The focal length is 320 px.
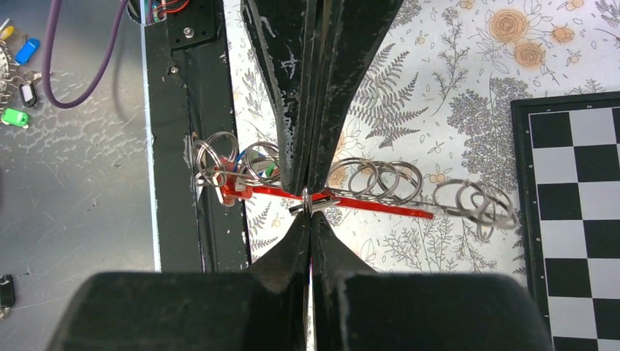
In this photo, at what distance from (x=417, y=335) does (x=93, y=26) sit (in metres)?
0.617

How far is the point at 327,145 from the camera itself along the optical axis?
103mm

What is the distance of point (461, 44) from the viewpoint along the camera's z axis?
1.177 ft

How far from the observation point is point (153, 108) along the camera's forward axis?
0.434m

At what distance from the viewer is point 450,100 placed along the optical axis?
13.94 inches

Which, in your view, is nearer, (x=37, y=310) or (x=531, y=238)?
(x=531, y=238)

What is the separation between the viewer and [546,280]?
0.297m

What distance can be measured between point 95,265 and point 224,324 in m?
0.498

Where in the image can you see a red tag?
(380, 208)

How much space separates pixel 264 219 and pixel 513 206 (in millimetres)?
275

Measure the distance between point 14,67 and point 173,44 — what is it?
0.934 ft

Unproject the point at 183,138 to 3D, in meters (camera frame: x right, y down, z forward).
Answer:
(-0.172, -0.054, 0.418)

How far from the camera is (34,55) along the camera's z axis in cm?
49.6

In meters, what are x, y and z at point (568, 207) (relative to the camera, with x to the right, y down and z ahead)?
(0.245, 0.027, 0.300)

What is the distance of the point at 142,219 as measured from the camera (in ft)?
1.369

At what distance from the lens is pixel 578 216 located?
0.975 feet

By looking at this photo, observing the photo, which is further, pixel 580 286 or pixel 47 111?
pixel 47 111

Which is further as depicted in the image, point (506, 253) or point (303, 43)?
point (506, 253)
